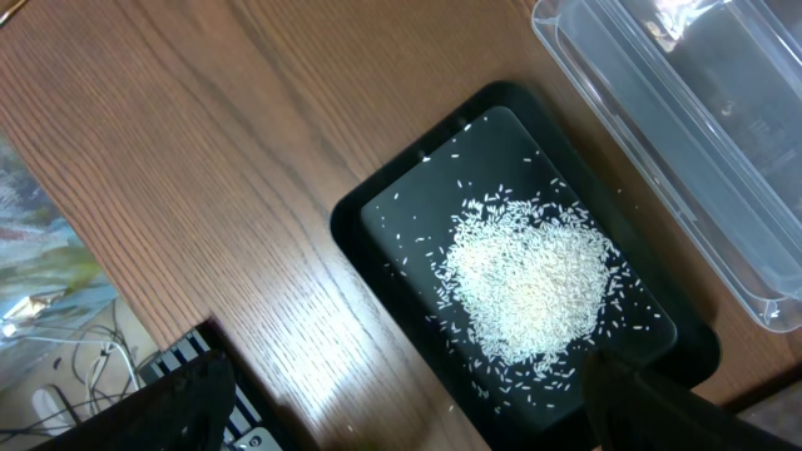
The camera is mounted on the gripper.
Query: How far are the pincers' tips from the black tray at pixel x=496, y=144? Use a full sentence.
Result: Right now, the black tray is 27.9 centimeters from the gripper tips.
